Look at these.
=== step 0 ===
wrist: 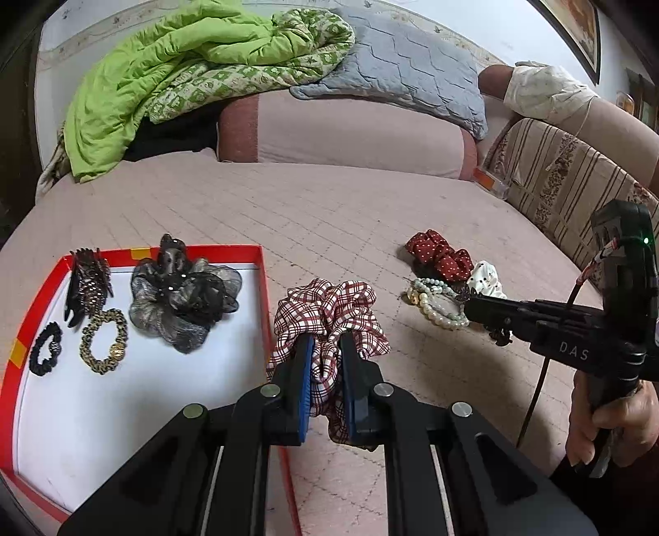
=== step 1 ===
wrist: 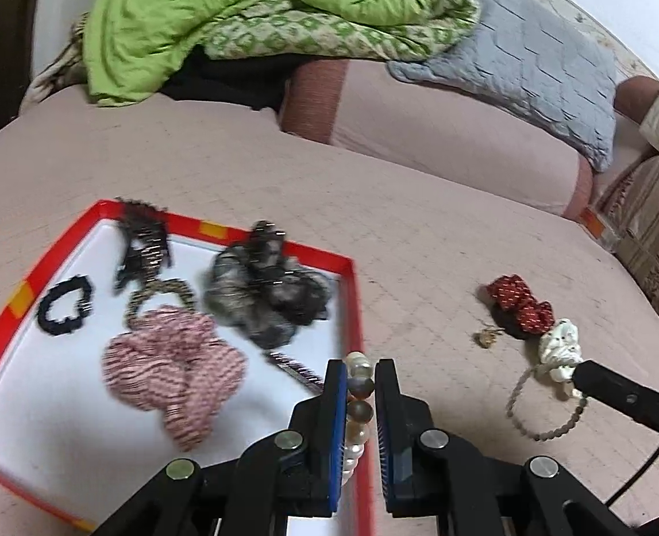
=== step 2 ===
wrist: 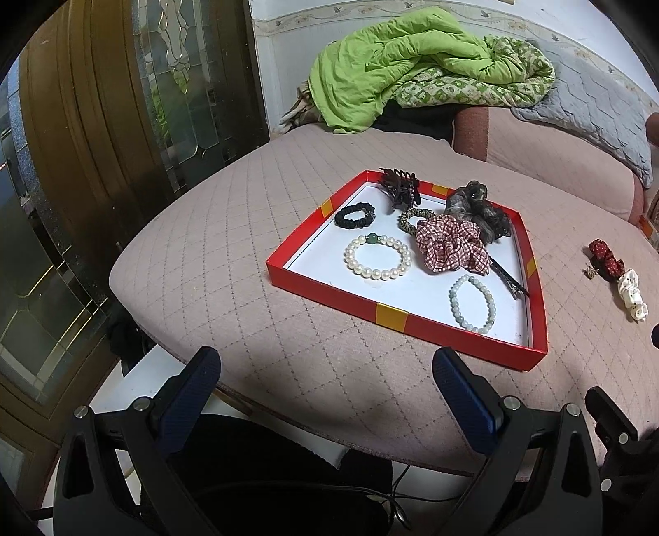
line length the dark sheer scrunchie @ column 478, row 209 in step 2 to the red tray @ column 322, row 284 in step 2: 8.6 inches
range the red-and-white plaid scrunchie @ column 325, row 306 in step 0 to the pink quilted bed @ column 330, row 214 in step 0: 10.5 inches
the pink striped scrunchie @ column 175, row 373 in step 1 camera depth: 7.3 inches
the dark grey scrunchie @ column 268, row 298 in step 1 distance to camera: 9.5 inches
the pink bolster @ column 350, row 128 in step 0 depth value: 21.9 inches
